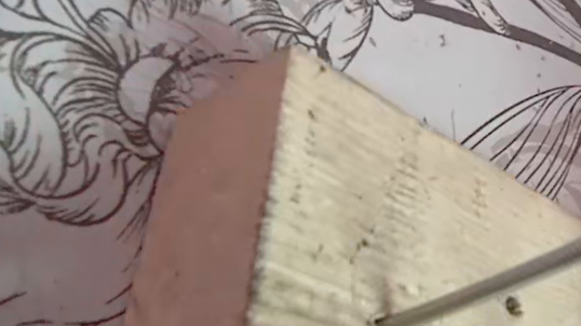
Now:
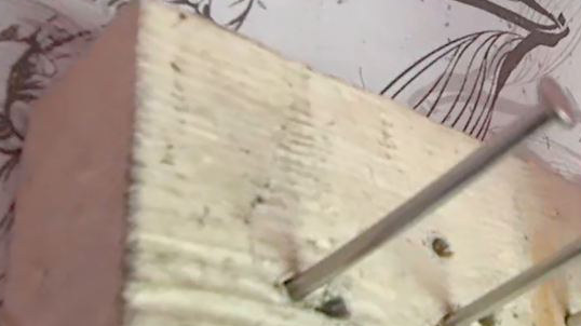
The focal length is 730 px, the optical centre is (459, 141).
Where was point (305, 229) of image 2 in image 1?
[398, 274]
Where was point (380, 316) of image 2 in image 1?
out of view
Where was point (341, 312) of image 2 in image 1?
out of view
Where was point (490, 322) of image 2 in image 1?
out of view
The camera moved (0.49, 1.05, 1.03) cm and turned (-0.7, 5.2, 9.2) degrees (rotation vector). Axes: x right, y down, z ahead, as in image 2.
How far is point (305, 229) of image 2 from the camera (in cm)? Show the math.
Same point in image 1: (398, 274)
Lens distortion: small, but non-square pixels can throw off triangulation
Depth by eye: about 11.6 cm
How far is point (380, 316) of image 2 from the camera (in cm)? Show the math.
Same point in image 1: out of view, so can't triangulate
Depth by eye: about 12.1 cm
